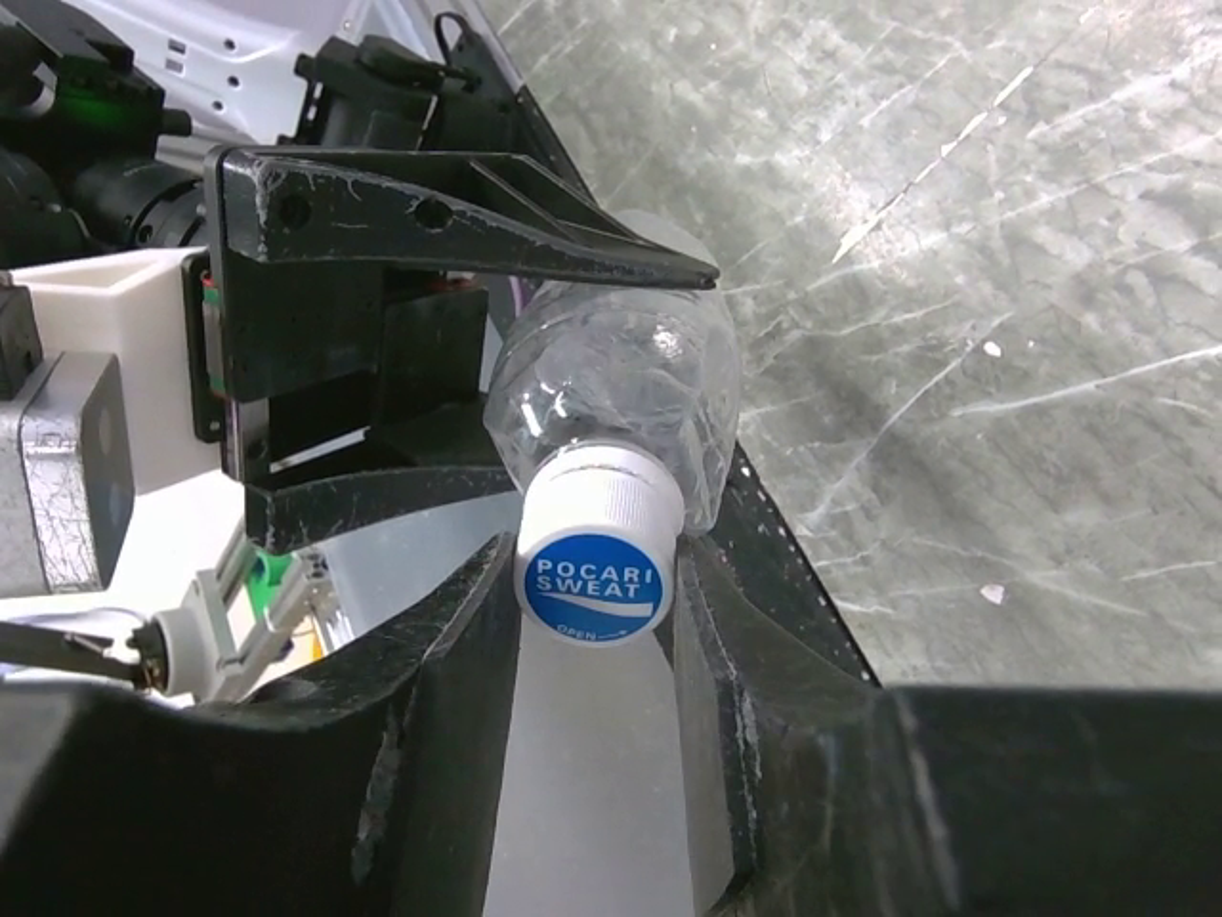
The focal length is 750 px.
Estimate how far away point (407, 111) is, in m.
0.448
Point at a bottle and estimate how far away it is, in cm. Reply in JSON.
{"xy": [613, 392], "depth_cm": 17.4}
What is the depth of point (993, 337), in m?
0.322
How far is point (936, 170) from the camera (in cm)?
33.6
